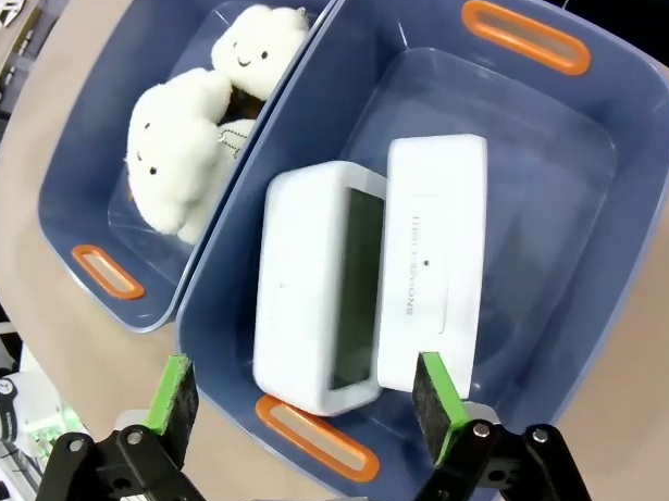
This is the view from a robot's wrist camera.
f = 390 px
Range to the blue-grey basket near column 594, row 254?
roughly 20.0 centimetres
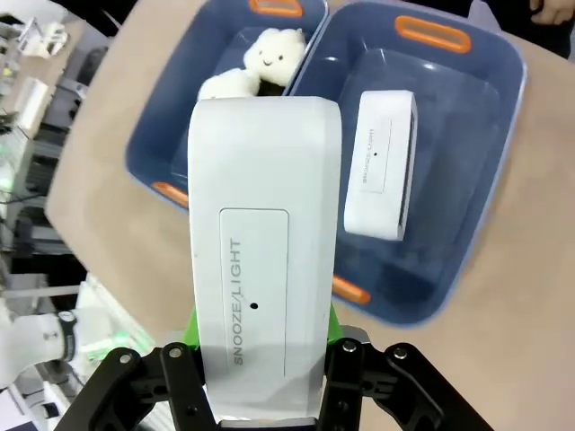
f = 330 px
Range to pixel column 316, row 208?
roughly 9.4 centimetres
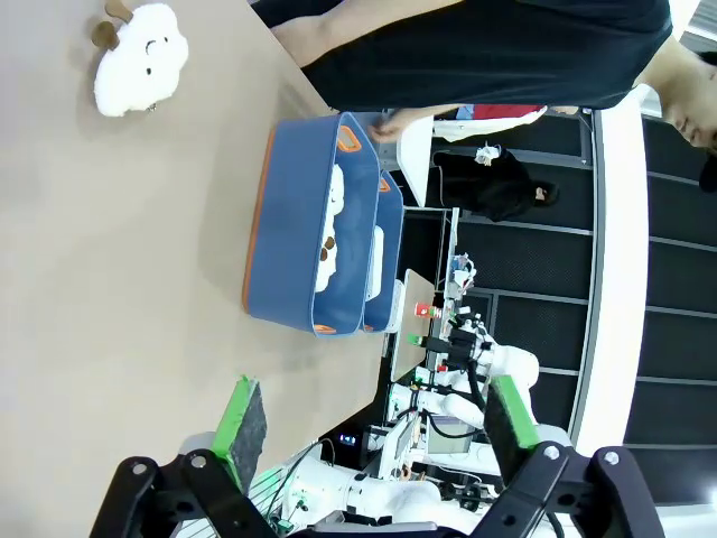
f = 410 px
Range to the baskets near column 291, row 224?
roughly 45.4 centimetres
